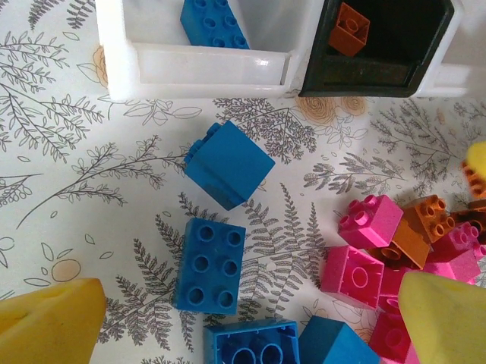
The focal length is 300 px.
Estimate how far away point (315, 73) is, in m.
0.198
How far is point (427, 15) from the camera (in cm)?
22.7
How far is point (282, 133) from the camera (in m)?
0.225
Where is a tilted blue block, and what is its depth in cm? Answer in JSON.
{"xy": [228, 164], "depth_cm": 16.6}
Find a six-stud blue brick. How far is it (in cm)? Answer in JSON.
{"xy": [211, 266], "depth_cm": 15.8}
